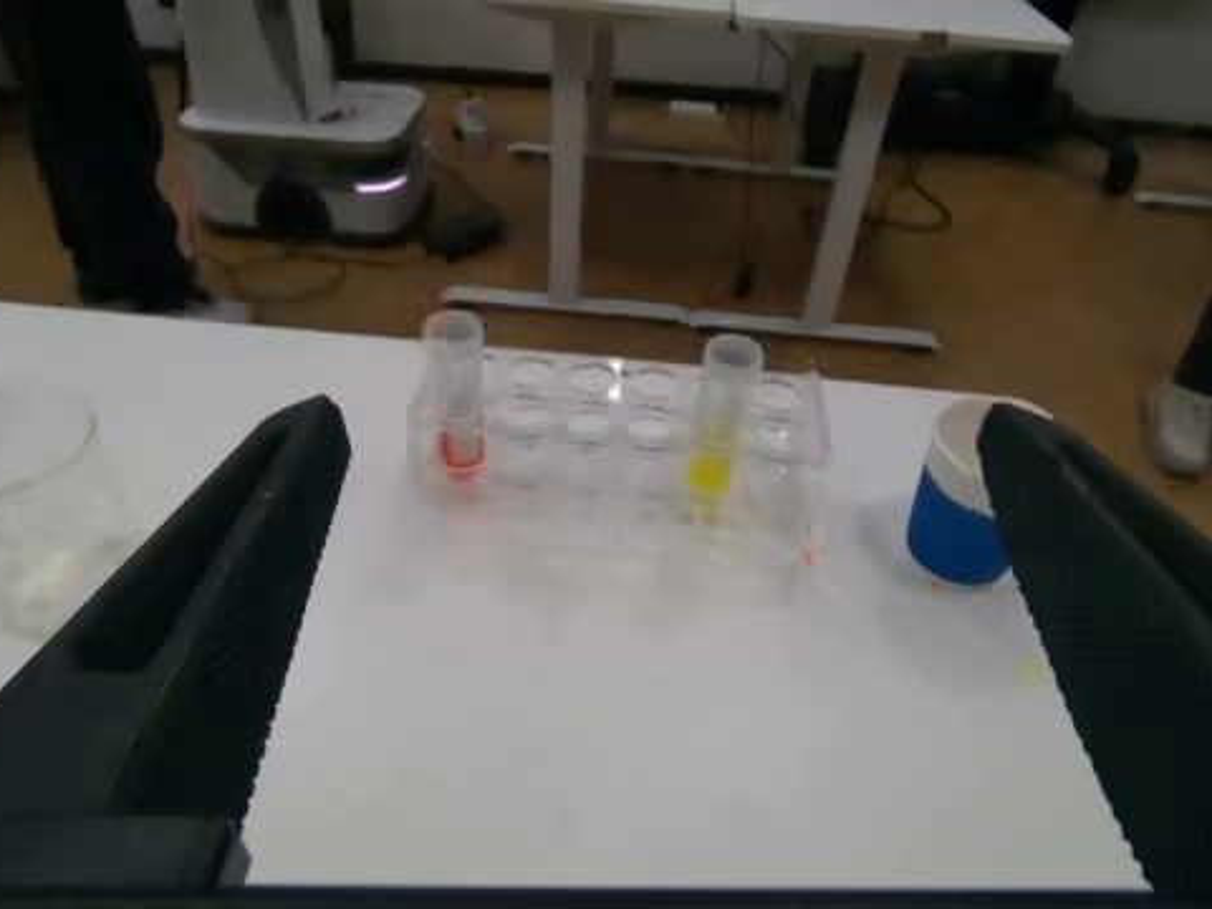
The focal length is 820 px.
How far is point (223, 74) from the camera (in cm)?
196.9
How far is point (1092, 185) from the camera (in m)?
2.74
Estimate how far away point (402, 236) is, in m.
2.21
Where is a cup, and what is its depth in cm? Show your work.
Position in the image: (953, 541)
Edge pixels: (951, 583), (987, 397)
Size in the image = √((987 - 951)² + (583 - 397)²) = 189 px
Actual size ≈ 10.7 cm
Depth = focal length · actual size / size in the image = 820 · 10.7 / 189 = 46.4 cm
